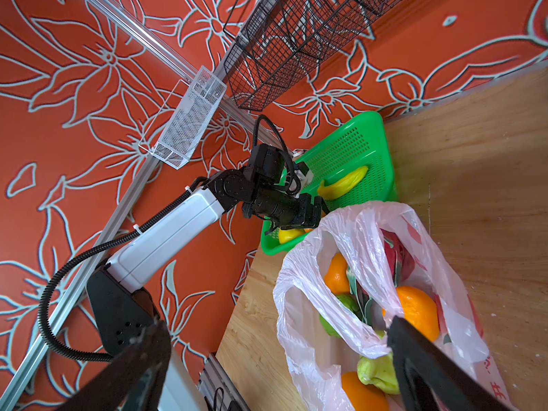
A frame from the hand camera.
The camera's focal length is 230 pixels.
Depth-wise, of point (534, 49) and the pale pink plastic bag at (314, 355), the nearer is the pale pink plastic bag at (314, 355).
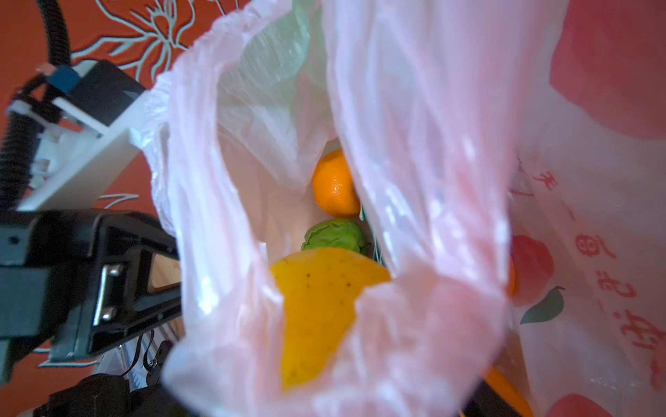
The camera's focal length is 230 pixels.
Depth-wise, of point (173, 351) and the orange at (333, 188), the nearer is point (173, 351).
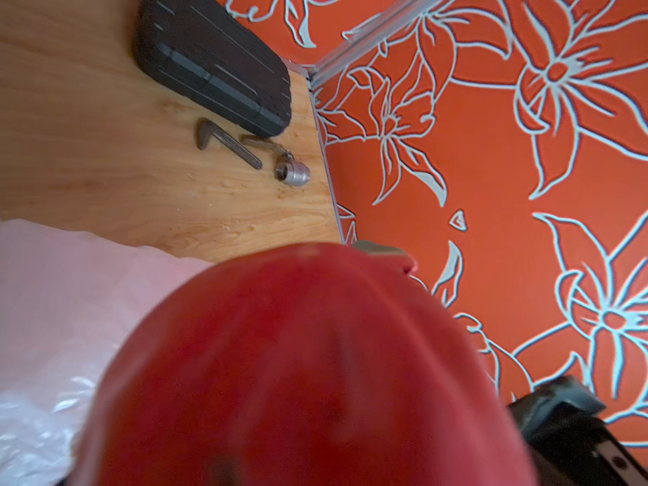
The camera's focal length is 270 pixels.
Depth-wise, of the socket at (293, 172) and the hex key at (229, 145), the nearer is the hex key.
